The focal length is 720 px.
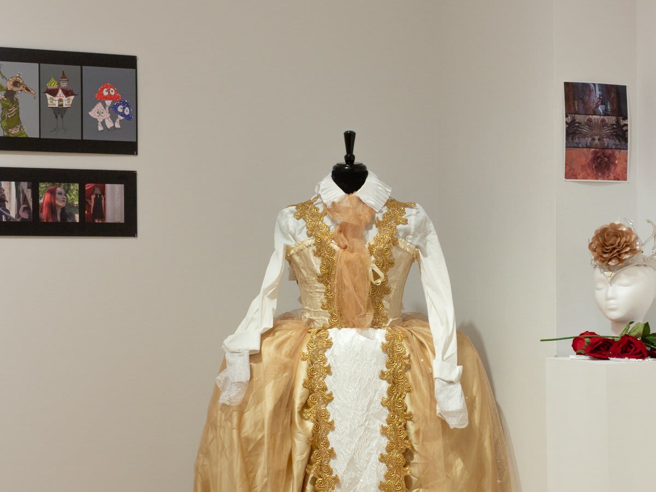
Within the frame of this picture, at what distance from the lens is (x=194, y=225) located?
2898 millimetres

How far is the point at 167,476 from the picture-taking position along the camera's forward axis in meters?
2.87

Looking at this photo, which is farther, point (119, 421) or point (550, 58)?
point (119, 421)

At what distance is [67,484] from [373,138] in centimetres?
185

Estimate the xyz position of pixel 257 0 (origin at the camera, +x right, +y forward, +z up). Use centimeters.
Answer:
(-29, 298, 101)

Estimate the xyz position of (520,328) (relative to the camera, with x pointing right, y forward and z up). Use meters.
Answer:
(0.65, 2.46, -0.28)

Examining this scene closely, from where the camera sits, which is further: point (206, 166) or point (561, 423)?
point (206, 166)

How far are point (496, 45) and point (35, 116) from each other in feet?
5.78

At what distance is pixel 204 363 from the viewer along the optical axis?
2.91 metres

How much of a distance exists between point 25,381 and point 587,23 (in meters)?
2.37

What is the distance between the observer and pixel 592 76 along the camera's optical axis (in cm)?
232

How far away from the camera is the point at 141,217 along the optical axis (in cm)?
285

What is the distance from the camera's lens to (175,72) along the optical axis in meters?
2.89

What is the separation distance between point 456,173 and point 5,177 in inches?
69.7

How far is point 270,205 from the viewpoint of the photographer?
2.97 meters

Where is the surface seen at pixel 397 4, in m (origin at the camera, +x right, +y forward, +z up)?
(0.30, 3.11, 1.04)

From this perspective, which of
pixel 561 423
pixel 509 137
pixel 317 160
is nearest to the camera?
pixel 561 423

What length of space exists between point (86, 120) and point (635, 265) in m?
2.04

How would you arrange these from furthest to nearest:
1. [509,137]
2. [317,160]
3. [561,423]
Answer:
[317,160]
[509,137]
[561,423]

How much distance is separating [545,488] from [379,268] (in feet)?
2.90

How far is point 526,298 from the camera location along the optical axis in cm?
243

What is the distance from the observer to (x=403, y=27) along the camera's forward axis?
312cm
